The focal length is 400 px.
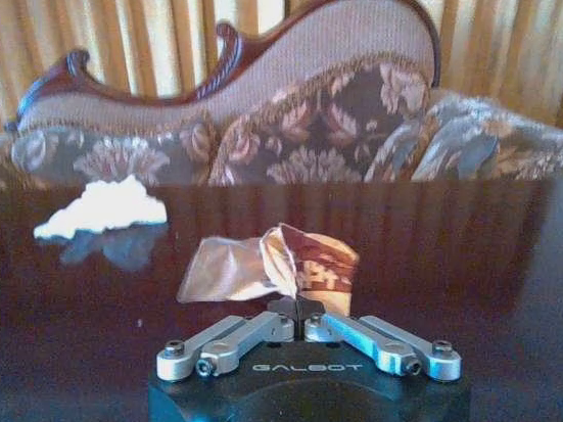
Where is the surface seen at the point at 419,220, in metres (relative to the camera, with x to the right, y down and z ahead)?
(0.131, 0.009, 0.381)

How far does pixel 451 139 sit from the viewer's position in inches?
35.13

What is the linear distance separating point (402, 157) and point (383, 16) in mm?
697

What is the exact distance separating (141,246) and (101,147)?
3.830ft

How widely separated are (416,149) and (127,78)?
162.0 centimetres

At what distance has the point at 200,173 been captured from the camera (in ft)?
4.62

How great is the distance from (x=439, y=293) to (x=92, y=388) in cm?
22.9

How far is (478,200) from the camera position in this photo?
41.8 cm

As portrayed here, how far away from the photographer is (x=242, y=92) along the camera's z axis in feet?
5.01

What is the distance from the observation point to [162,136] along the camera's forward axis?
1.40m

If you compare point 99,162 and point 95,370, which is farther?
point 99,162

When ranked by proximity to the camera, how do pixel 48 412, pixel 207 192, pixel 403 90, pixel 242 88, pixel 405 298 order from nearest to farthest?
pixel 48 412 → pixel 405 298 → pixel 207 192 → pixel 403 90 → pixel 242 88

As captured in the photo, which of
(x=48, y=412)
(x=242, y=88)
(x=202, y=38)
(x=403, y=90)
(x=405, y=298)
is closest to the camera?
(x=48, y=412)

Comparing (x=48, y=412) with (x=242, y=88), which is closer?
(x=48, y=412)

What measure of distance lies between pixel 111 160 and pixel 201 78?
0.89 meters

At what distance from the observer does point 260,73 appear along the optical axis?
59.41 inches

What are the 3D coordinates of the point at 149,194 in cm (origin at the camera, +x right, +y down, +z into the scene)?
(-14.3, -1.8, 43.2)

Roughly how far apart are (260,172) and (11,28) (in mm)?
1582

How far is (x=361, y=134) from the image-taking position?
1.32 meters

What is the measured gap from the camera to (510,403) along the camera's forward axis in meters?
0.20

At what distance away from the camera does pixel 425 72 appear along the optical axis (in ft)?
4.45

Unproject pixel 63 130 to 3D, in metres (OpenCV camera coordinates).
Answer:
(-0.748, -0.278, 1.357)

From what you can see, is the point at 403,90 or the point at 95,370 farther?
the point at 403,90
